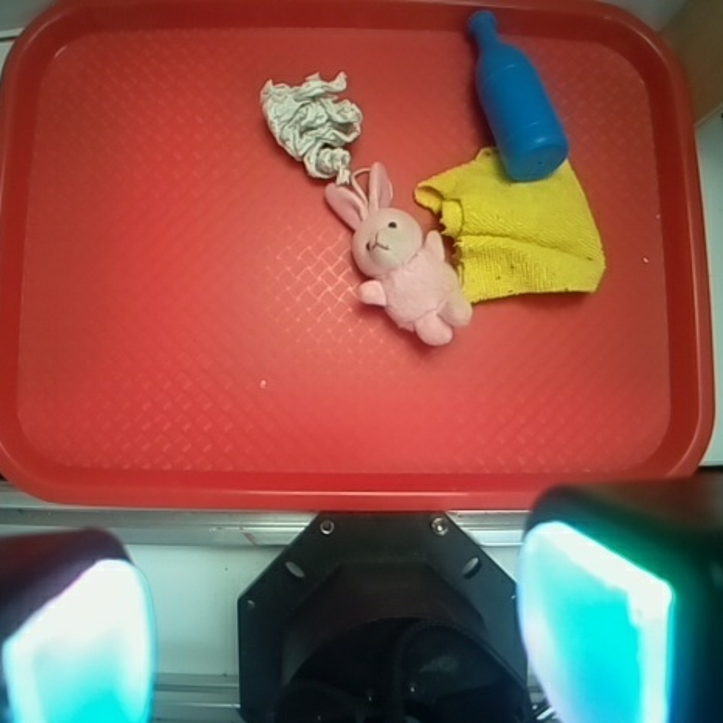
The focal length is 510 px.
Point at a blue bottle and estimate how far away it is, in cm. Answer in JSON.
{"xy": [518, 103], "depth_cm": 26.2}
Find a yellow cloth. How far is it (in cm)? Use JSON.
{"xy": [522, 241], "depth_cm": 27.0}
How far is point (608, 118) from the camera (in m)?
0.299
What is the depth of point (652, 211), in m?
0.296
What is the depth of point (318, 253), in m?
0.287
